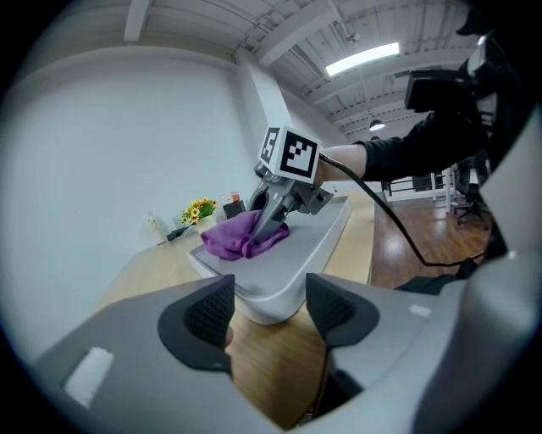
Determine whether the point at [235, 158] is positioned at a distance of less than 200 centimetres from the camera.
=> Yes
How far back from the lens is the point at [278, 248] (centimetres)? A rough figure will do.
=> 21 centimetres
What's the depth to the point at [200, 284] (centimetres)? A rough figure will do.
=> 7 centimetres
Is the point at [271, 176] in excess of 15 centimetres from the lens?
=> Yes
The point at [329, 119] or the point at [180, 214], which one's closer?
=> The point at [180, 214]
